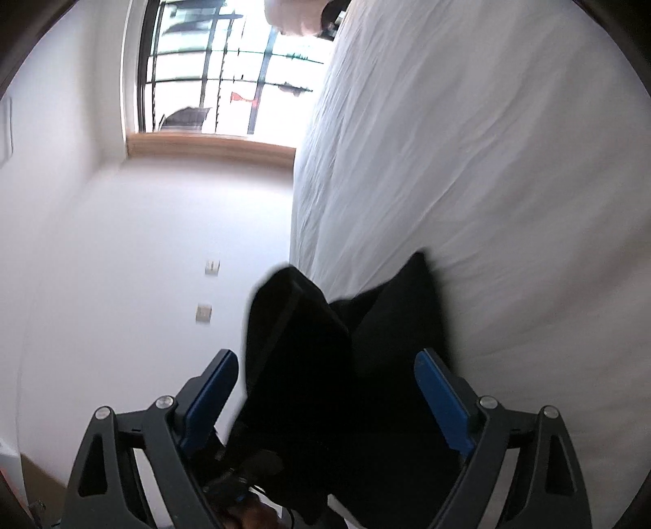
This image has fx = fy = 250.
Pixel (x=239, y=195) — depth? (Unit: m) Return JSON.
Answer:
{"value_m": 2.055}
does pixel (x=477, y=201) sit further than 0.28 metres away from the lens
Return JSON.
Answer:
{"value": false}
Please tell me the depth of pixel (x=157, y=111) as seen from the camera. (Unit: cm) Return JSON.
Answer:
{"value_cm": 221.0}
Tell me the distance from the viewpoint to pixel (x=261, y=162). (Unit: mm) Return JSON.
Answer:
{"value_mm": 2334}
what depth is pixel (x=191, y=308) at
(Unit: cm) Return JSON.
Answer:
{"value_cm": 138.4}
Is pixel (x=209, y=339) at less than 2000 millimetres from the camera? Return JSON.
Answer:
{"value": true}
